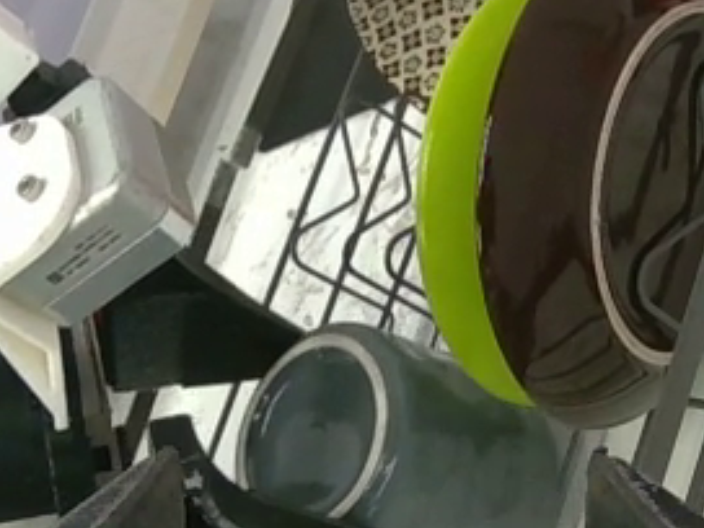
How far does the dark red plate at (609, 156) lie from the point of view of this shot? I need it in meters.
0.279 m
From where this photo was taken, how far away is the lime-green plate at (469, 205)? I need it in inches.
11.7 in
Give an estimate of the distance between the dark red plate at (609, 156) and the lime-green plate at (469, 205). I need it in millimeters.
42 mm
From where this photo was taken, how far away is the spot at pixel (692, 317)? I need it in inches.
9.9 in
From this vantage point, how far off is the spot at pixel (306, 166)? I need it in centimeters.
63.3 cm
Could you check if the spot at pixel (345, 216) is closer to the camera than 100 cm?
Yes
